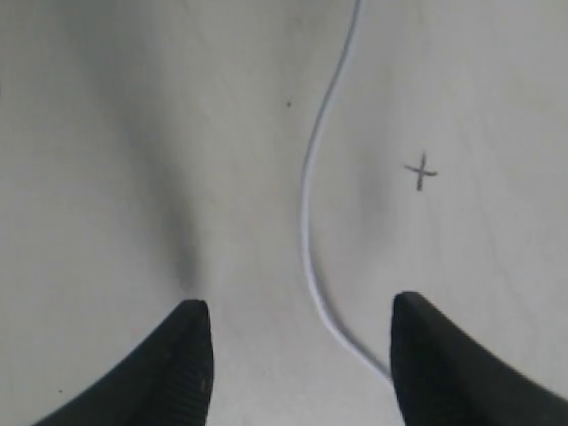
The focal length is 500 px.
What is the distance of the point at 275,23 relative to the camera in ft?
0.398

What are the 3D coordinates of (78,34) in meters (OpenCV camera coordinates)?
(-0.047, -0.041, 0.117)

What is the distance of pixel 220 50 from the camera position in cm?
12.1

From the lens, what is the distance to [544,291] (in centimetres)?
15.1

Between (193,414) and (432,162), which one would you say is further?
(432,162)

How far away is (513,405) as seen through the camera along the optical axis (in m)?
0.073

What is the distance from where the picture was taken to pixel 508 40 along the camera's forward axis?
0.129 m

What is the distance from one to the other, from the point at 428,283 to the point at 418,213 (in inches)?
0.83

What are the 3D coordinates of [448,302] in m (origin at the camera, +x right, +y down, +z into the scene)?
(0.048, 0.026, 0.147)

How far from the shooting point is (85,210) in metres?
0.127

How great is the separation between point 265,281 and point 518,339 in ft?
0.261

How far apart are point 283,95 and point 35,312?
0.276 ft

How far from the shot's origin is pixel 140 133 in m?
0.124

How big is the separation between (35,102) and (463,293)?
12.4cm

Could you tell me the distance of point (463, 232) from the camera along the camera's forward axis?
0.142 m

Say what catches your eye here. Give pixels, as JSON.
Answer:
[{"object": "uncoiled cable", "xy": [306, 202]}]
